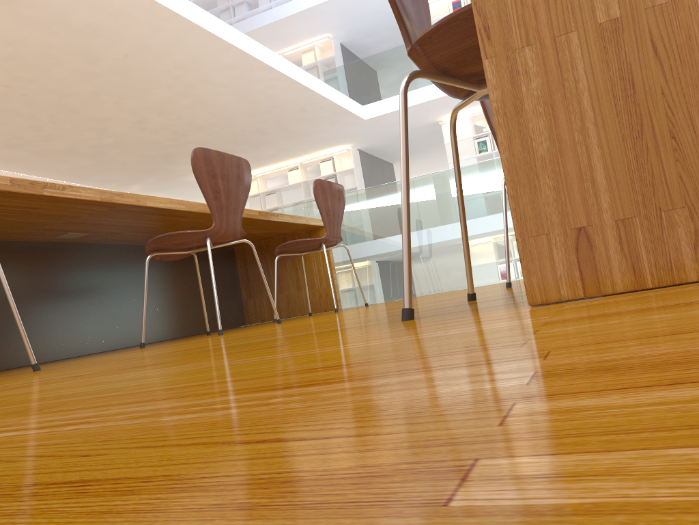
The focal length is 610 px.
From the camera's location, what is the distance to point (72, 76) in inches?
265

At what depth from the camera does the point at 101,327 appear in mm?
3064

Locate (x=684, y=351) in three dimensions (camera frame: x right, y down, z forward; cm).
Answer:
(12, 3, 21)

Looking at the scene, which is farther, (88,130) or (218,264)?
(88,130)

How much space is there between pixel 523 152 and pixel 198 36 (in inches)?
250

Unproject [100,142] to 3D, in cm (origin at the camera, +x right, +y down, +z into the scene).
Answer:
(-359, -172, 870)

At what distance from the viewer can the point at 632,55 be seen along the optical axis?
590 mm

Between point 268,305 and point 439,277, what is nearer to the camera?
point 439,277

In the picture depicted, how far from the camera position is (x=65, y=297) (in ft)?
9.50

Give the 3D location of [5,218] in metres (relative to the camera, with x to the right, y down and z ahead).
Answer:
(-1.28, -0.16, 2.25)

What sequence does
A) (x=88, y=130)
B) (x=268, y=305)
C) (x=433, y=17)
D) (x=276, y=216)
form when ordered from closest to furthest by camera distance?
(x=276, y=216)
(x=268, y=305)
(x=88, y=130)
(x=433, y=17)

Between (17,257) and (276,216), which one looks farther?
(276,216)

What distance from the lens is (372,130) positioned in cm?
992

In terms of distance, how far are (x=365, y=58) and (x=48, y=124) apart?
15.2 feet

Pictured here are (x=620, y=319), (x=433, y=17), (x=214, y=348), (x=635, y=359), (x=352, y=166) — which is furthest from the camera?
(x=352, y=166)

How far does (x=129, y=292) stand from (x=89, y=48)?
4067mm

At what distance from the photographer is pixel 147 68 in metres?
6.82

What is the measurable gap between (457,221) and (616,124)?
3.26m

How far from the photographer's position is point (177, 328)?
3.59 metres

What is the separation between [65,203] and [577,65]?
2006 mm

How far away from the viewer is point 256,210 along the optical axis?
324 centimetres

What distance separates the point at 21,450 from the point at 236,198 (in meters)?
2.20

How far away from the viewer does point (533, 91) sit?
2.06ft
